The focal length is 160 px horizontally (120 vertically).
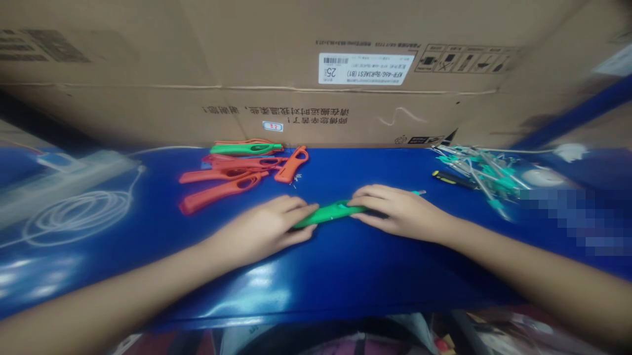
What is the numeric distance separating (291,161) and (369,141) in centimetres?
21.0

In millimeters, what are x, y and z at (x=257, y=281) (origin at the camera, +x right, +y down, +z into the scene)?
(-83, 181, 208)

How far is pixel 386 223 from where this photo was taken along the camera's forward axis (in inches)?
8.90

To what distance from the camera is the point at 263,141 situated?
0.381 metres

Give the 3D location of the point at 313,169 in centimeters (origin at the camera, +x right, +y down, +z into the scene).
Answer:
(-1.7, -2.5, 35.7)

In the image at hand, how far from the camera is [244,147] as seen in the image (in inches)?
13.93

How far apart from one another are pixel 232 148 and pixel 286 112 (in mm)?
157

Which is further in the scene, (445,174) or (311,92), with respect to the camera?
(445,174)

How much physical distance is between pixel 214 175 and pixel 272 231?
22.2 cm

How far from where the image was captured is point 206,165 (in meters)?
0.331

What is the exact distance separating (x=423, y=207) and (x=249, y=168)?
31.9cm

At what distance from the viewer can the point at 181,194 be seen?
29.7 cm

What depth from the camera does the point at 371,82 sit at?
27.1cm

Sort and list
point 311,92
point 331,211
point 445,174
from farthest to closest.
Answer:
point 445,174
point 311,92
point 331,211

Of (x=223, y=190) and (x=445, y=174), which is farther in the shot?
(x=445, y=174)

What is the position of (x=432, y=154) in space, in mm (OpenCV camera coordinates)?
(296, -83, 422)

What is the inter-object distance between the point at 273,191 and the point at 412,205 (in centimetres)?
23.5

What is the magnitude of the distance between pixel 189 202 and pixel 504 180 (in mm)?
602

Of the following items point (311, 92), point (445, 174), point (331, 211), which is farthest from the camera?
point (445, 174)

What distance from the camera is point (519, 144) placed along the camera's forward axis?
1.524 feet

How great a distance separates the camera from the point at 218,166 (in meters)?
0.303

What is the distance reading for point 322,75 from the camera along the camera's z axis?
0.843 feet
